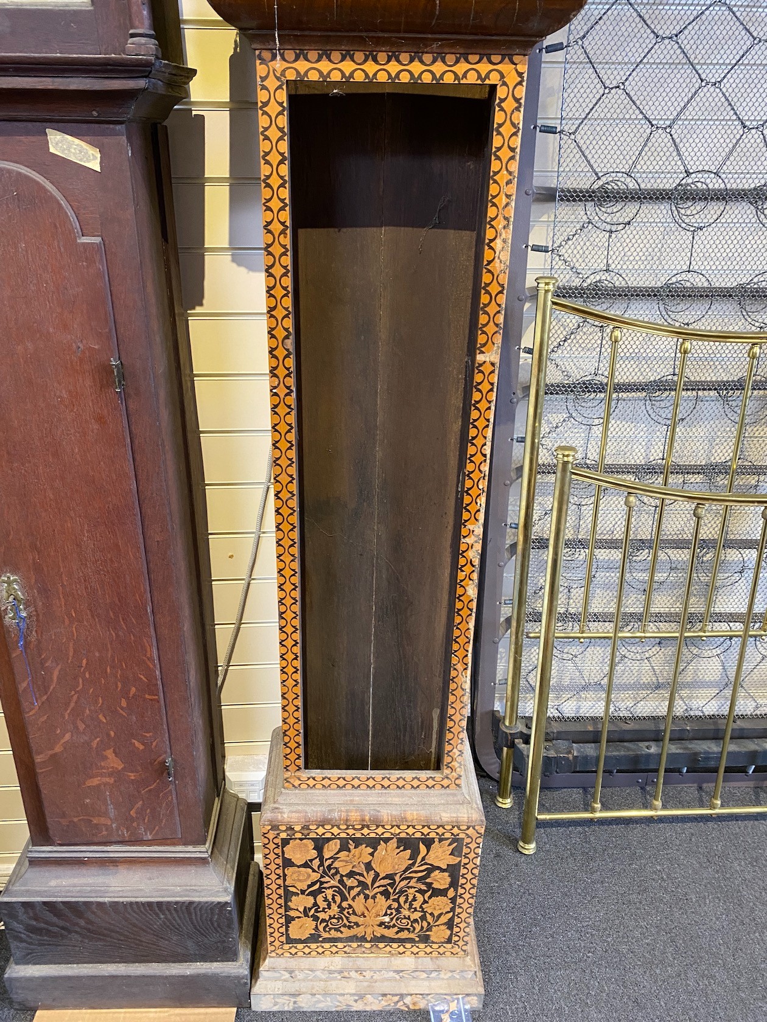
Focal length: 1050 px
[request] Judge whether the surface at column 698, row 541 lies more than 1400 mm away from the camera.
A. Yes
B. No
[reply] A. Yes
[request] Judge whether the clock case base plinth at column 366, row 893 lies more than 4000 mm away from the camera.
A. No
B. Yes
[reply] A. No
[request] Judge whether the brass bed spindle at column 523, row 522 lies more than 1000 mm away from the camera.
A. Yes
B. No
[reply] A. Yes
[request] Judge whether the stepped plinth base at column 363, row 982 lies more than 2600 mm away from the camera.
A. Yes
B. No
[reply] B. No
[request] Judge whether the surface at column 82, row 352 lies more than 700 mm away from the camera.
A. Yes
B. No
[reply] A. Yes
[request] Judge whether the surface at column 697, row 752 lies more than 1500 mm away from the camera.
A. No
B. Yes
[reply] B. Yes
